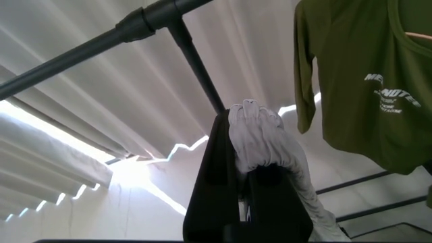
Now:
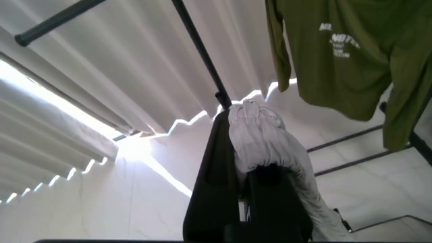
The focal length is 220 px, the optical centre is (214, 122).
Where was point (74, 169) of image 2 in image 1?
[63, 195]
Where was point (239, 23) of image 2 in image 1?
[249, 47]
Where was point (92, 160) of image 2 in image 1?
[84, 186]
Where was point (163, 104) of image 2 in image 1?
[162, 128]
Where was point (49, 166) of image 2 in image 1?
[36, 192]
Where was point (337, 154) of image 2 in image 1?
[357, 194]
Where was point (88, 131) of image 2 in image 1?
[79, 157]
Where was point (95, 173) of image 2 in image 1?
[87, 199]
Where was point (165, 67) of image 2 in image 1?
[165, 92]
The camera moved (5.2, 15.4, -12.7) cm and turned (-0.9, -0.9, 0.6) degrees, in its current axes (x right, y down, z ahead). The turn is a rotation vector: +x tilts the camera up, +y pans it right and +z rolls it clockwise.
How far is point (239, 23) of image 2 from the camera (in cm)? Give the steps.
In image 1: (249, 47)
Lens distortion: small
Without the rotation = (249, 47) rotated by (0.9, 0.9, -0.6) degrees = (252, 43)
Shift in y = 43 - 23 = 20 px
Pixels from centre = 43 - 122 = -79 px
Depth = (focal length × move down - pixels from centre × move ahead) / shift = (220 × 15.4 - (-79) × (-12.7)) / 20 = (3388 - 1003.3) / 20 = 2384.7 / 20 = 119.2 cm
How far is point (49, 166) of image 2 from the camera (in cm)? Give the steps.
In image 1: (36, 192)
Lens distortion: small
Without the rotation = (36, 192) rotated by (0.9, 0.9, -0.6) degrees = (43, 189)
Shift in y = 189 - 166 = 23 px
Pixels from centre = 189 - 122 = 67 px
Depth = (focal length × move down - pixels from centre × move ahead) / shift = (220 × 15.4 - 67 × (-12.7)) / 23 = (3388 - (-850.9)) / 23 = 4238.9 / 23 = 184.3 cm
